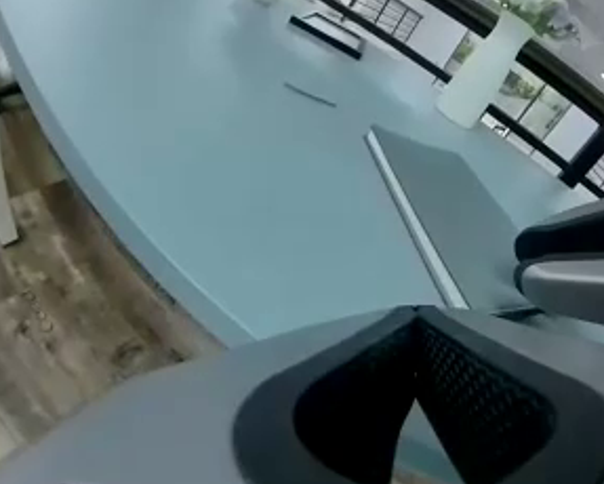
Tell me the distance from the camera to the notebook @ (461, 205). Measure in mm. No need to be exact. Around 275 mm.
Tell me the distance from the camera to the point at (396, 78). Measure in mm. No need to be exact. Around 559 mm.
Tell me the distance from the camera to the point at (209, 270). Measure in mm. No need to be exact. Around 154 mm.
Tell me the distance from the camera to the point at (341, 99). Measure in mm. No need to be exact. Around 356 mm.
